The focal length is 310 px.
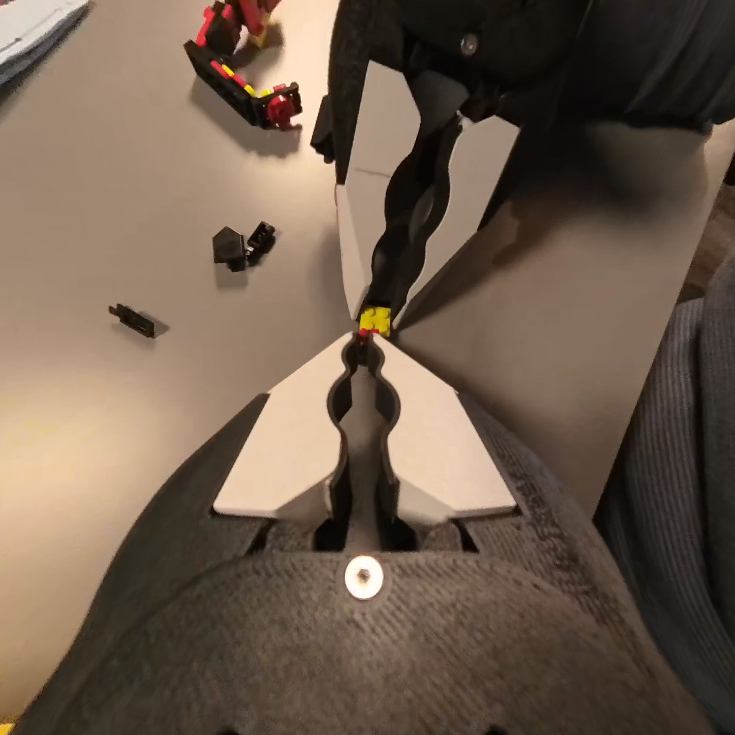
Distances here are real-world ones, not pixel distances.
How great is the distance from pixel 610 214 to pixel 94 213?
1.073ft

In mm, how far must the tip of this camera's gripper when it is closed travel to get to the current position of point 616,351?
167

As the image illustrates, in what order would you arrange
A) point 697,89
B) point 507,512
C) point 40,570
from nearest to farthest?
point 507,512 < point 40,570 < point 697,89

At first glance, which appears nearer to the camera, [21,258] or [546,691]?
[546,691]

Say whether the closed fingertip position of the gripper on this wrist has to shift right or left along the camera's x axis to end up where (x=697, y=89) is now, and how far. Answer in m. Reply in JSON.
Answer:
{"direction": "right", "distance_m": 0.232}

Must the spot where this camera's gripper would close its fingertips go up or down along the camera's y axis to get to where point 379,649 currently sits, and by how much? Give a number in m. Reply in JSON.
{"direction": "down", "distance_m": 0.054}

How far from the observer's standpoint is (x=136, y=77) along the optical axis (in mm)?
184

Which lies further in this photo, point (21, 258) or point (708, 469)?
point (708, 469)

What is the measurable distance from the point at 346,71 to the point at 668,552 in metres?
0.31

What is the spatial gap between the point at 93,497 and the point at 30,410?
0.162 ft

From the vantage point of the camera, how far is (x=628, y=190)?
0.760 ft

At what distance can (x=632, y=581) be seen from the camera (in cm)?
21.6

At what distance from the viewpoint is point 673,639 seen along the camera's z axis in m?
0.20

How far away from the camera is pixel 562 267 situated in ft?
0.68

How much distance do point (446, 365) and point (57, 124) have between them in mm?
254

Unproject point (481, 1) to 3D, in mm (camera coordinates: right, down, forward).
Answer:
(39, -125, 105)

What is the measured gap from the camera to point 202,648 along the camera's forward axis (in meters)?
0.04

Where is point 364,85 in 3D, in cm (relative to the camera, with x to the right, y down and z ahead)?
(-0.1, -10.4, 11.4)

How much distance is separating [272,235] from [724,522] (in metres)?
0.30

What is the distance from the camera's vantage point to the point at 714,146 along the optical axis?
25.9 cm

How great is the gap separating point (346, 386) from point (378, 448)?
0.227ft

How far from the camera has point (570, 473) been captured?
0.18 m

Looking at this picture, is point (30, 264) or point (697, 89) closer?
point (30, 264)

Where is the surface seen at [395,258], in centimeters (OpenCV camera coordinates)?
(1.7, -6.6, 18.7)

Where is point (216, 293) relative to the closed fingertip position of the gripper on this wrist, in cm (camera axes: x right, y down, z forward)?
(-8.1, -2.5, 1.3)

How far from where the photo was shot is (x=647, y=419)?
0.699 feet

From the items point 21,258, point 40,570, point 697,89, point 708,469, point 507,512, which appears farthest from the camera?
point 697,89
